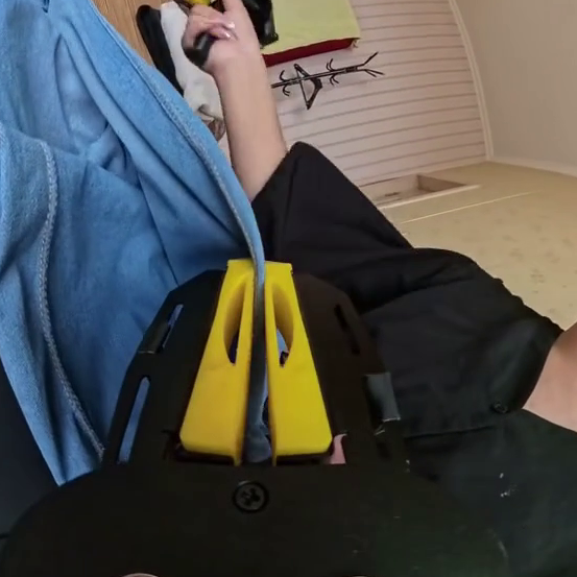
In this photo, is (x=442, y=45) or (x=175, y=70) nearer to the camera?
(x=175, y=70)

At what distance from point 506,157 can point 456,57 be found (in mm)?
1370

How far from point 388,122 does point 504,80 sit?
154.1 cm

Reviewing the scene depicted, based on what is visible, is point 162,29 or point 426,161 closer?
point 162,29

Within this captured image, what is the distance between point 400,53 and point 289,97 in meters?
1.441

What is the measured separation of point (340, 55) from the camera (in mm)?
2590

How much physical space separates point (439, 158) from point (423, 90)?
85.1 cm

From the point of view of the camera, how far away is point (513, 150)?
8.825 ft

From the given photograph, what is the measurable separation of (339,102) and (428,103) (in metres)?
1.116

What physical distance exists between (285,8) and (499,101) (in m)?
2.649

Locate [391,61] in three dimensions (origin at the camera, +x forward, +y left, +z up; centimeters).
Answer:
(263.3, -122.9, 254.3)

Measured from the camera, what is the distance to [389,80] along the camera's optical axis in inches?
108.15

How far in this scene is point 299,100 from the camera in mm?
2814

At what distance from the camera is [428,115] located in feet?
9.647

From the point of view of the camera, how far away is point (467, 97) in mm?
2838

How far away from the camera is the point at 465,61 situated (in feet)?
8.592

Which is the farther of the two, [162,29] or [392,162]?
[392,162]

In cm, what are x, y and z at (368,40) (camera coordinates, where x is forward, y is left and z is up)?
(251.4, -95.8, 273.6)

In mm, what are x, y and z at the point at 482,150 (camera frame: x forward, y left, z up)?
(3140, -2576, 1739)

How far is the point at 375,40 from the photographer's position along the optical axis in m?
2.513

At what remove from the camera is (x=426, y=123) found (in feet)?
9.803
